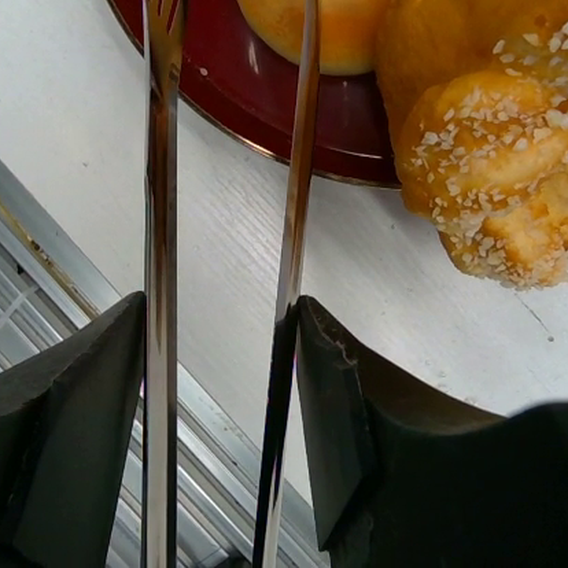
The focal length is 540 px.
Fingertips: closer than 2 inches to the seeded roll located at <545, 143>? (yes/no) No.
